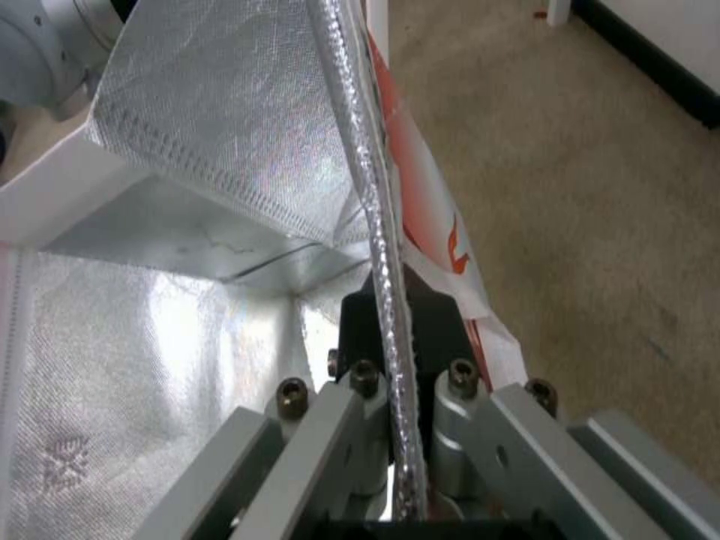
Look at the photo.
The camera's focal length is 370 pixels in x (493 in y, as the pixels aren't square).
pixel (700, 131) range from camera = 30 inches
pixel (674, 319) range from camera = 23 inches
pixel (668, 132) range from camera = 30 inches
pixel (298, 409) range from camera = 4 inches
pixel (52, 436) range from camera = 7 inches
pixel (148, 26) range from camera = 5 inches
